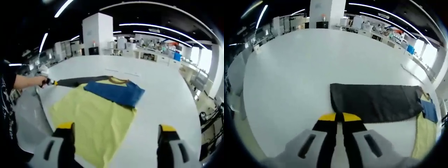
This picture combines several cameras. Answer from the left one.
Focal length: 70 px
Question: Estimate the distance between the camera and the yellow panel near [94, 120]. Report lengths in cm. A rough figure will do.
Answer: 24 cm

Question: distance from the point at [135, 34] to the yellow panel near [94, 120] in cm? A rough figure will do.
Answer: 685 cm

Question: The point at [128, 150] further away than the point at [135, 34]?
Answer: no

Question: Tell me the distance from the camera to the point at [147, 90]. Report lengths in cm. A rough figure will do.
Answer: 37 cm

Question: Guess how far the point at [68, 54] is from the lens. Report lengths in cm. A rough figure will do.
Answer: 423 cm

Question: Does the point at [170, 44] or the point at [57, 75] sit farther from the camera?
Answer: the point at [170, 44]

Question: Say whether the point at [138, 145] is located less than 39 cm from the camera that shot this.
Answer: yes

